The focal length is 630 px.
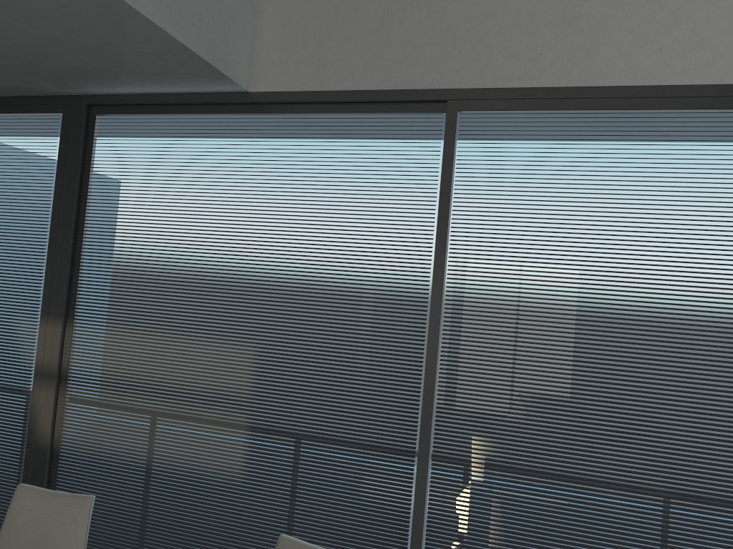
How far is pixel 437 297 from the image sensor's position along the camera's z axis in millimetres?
2737

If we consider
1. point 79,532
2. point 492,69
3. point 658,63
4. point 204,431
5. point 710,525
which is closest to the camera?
point 79,532

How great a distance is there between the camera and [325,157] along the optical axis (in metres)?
2.93

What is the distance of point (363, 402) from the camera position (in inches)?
110

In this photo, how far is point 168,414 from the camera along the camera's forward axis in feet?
10.1

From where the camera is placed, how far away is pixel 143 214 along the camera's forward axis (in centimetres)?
323

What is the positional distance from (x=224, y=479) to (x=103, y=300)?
1098 mm

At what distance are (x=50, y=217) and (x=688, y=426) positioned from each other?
3.19 meters

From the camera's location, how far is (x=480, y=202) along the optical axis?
2.71 metres

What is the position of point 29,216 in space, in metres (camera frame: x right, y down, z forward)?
(-1.81, -0.31, 3.41)

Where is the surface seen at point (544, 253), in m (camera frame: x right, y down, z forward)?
(0.73, -0.09, 2.62)

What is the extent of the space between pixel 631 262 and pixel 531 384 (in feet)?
2.07

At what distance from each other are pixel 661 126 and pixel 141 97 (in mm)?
2456

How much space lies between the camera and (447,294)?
273 cm

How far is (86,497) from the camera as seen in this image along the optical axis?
2250mm

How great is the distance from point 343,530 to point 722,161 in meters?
2.17

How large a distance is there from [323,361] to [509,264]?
3.07ft

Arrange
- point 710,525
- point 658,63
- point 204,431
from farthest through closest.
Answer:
point 204,431 → point 658,63 → point 710,525

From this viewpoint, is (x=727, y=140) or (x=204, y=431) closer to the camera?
(x=727, y=140)

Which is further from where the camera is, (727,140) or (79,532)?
(727,140)

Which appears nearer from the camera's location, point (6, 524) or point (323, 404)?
point (6, 524)

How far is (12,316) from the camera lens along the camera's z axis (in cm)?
339

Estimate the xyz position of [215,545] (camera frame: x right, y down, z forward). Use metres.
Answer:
(-0.70, 1.27, 2.97)
